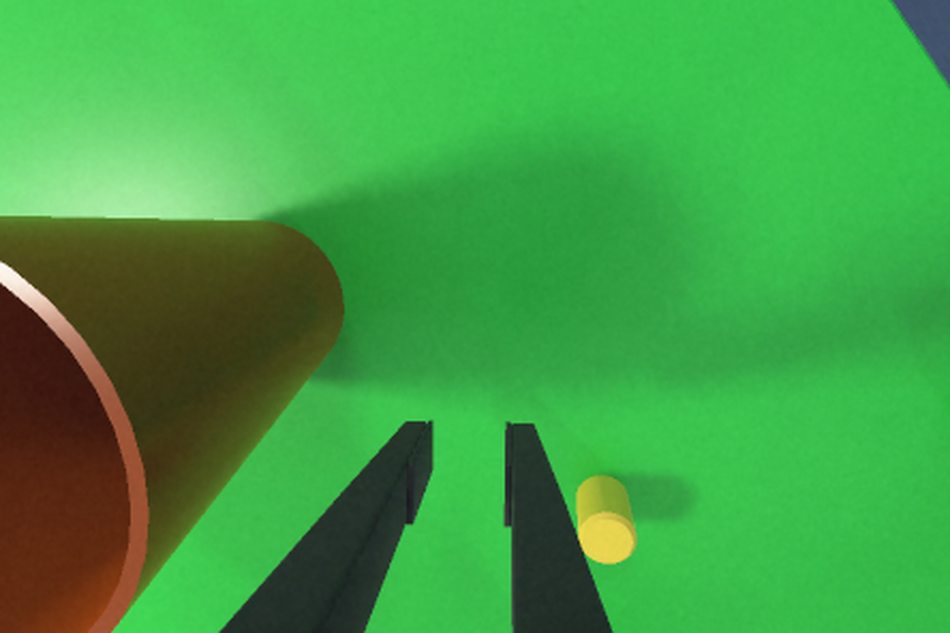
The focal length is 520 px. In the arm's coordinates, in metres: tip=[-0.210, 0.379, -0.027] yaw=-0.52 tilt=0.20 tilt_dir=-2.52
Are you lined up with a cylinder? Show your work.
Cylinder: pixel (604, 520)
Where the gripper would land: (490, 375)
Offset right in the image ≈ 0.038 m
Offset up in the image ≈ -0.037 m
Image right, in the arm's axes = (cos(yaw), sin(yaw)) = (cos(-0.52), sin(-0.52)) = (0.868, -0.497)
Image up, in the arm's axes = (-sin(yaw), cos(yaw)) = (0.497, 0.868)
Move = offset right × image right + offset up × image up = 0.038 × (0.868, -0.497) + (-0.037) × (0.497, 0.868) = (0.015, -0.051) m
New position = tip + move = (-0.210, 0.379) + (0.015, -0.051) = (-0.195, 0.328) m
Distance to move = √(0.015² + (-0.051)²) = 0.053 m
Lined up (within 0.02 m)? 0.053 ≥ 0.02, so no
